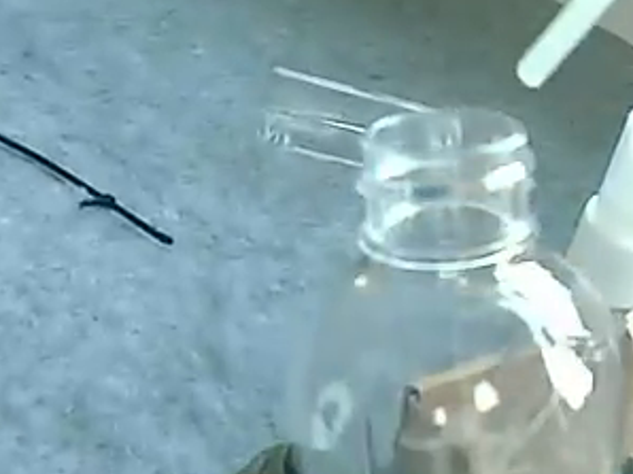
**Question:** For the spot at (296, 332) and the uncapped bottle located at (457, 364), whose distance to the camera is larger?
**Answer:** The spot at (296, 332) sits farther back.

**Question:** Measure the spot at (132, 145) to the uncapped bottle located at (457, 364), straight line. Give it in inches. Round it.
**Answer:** About 13 in apart.

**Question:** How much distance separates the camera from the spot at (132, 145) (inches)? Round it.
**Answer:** I'd estimate 16 in.

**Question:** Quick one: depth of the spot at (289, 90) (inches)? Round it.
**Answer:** Its depth is about 18 in.

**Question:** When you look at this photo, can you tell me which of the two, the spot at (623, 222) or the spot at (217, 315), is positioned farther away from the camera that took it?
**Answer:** The spot at (217, 315), I'd say.

